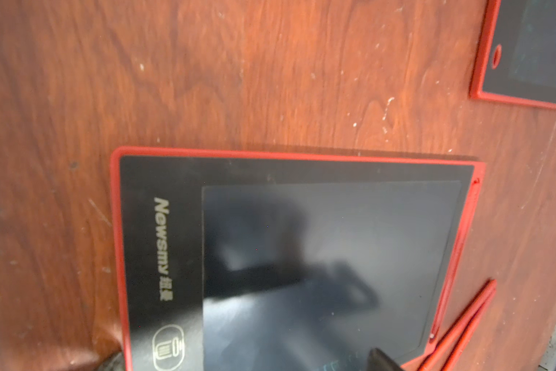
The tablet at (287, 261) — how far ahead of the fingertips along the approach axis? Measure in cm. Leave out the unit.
2.8
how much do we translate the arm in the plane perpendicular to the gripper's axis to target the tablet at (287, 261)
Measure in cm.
1.8 right / 2.2 up
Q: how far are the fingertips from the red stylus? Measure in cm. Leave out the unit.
22.4
